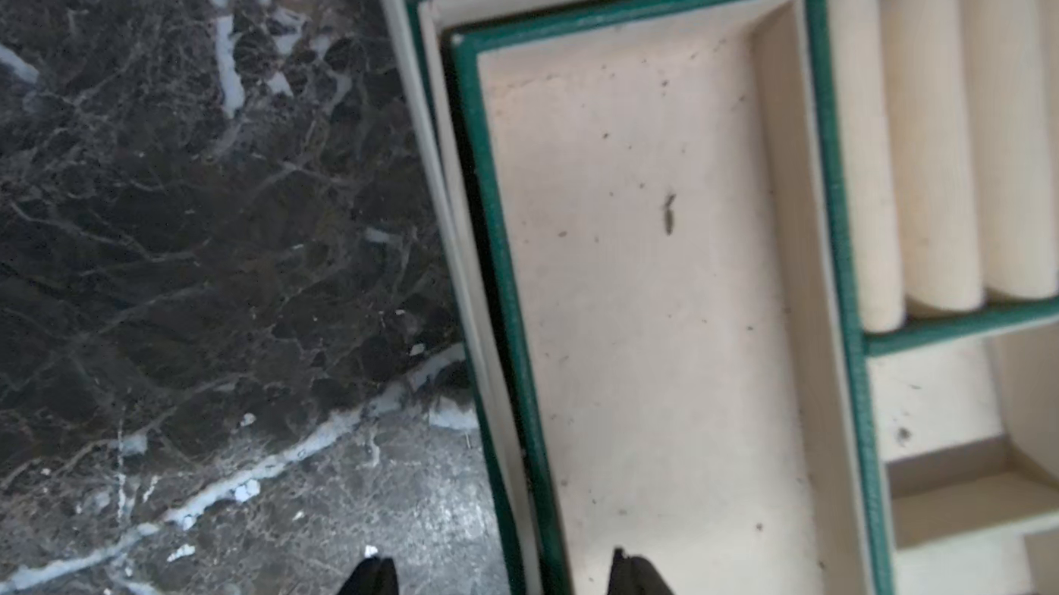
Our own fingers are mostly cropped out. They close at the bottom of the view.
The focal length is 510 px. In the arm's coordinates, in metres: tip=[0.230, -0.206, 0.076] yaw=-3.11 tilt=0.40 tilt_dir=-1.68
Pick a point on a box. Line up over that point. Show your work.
Box: pixel (841, 227)
Spot straight below the gripper: (500, 553)
Error right in the picture ≈ 0.064 m
Error up in the picture ≈ 0.062 m
Picture right, in the arm's axes = (cos(yaw), sin(yaw)) = (cos(-3.11), sin(-3.11)) = (-1.000, -0.032)
Picture up, in the arm's axes = (-sin(yaw), cos(yaw)) = (0.032, -1.000)
Move = error right · picture right + error up · picture up = 0.064 · (-1.000, -0.032) + 0.062 · (0.032, -1.000) = (-0.062, -0.064) m
Goal = tip + move = (0.230, -0.206) + (-0.062, -0.064) = (0.168, -0.270) m
Distance to move = √((-0.062)² + (-0.064)²) = 0.089 m
Lined up before the move (within 0.02 m)? 0.089 ≥ 0.02, so no
